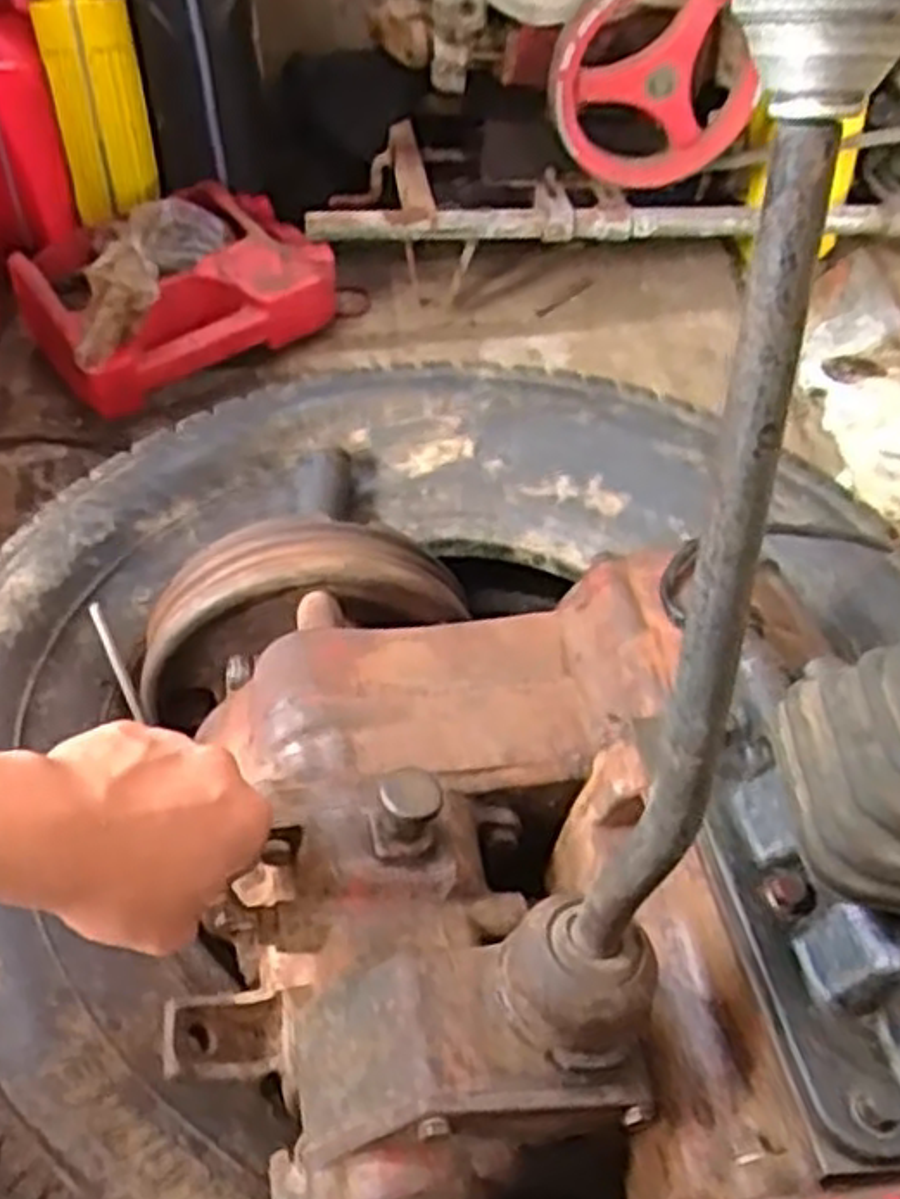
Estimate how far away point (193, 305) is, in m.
1.07
